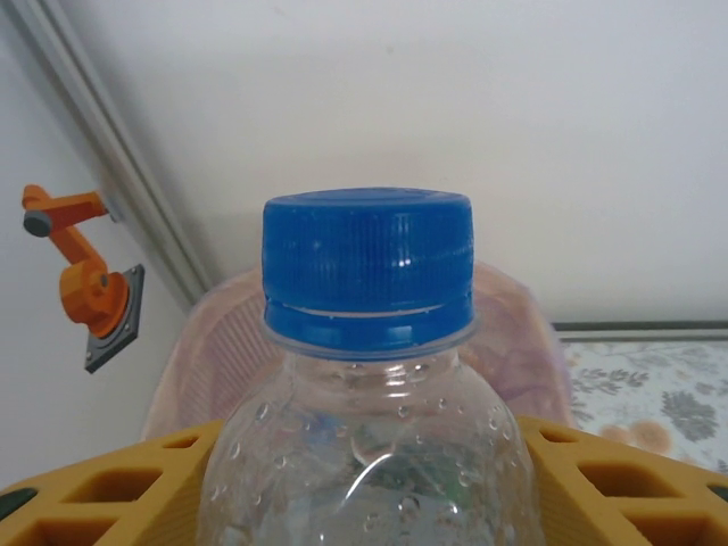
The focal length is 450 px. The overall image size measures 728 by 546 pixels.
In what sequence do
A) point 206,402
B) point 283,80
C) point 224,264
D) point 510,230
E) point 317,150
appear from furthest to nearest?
point 224,264
point 510,230
point 317,150
point 283,80
point 206,402

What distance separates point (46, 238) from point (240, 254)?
0.837 feet

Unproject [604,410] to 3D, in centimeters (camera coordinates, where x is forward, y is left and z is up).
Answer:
(54.4, -30.0, -16.7)

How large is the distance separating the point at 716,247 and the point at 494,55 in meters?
0.380

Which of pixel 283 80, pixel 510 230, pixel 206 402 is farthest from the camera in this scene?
pixel 510 230

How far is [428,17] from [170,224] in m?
0.343

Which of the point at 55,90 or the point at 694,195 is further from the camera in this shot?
the point at 694,195

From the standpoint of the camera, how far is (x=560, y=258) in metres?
0.560

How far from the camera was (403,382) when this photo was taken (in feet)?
0.237

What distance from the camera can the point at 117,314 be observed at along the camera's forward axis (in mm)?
442

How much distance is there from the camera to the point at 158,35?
38.6 centimetres

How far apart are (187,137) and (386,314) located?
458 millimetres

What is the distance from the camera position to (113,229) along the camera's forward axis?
0.437m

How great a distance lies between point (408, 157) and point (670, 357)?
0.437 metres

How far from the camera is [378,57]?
38.8 centimetres

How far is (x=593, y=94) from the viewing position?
398mm

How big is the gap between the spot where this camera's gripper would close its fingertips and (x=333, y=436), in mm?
28

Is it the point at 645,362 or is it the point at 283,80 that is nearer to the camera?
the point at 283,80

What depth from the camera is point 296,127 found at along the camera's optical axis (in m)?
0.445

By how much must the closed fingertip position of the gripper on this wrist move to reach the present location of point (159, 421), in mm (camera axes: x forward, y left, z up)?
(178, 124, -56)

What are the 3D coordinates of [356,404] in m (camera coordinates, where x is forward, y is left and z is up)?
(0.070, 0.000, -0.021)

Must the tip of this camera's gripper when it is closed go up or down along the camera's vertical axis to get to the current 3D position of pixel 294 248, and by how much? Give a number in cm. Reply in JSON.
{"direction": "up", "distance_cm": 3.9}

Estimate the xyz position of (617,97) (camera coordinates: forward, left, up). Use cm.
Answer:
(39.9, -23.2, 15.8)

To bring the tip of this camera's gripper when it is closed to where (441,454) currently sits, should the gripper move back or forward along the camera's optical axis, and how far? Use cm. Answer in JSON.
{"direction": "back", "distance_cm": 2.6}

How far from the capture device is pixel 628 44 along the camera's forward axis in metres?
0.365

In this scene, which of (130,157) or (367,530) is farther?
(130,157)

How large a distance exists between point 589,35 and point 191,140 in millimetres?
381
